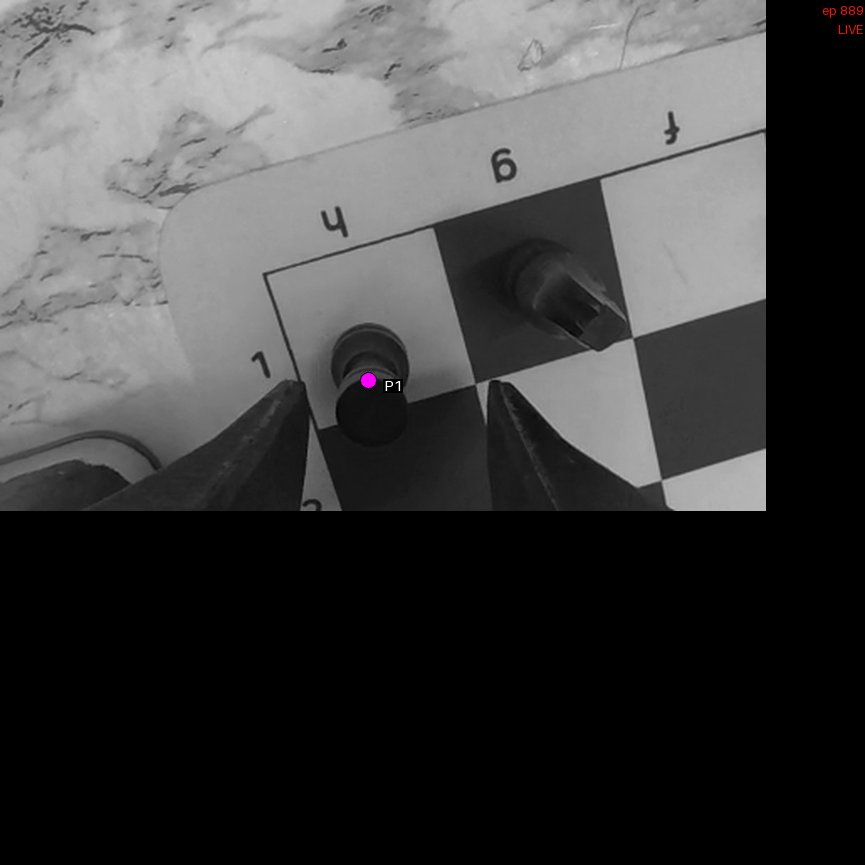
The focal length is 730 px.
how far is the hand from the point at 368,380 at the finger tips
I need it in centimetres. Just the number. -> 2
